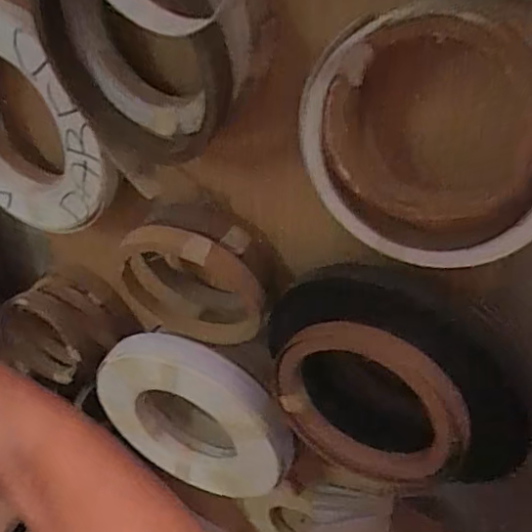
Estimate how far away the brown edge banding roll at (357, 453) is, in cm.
52.8
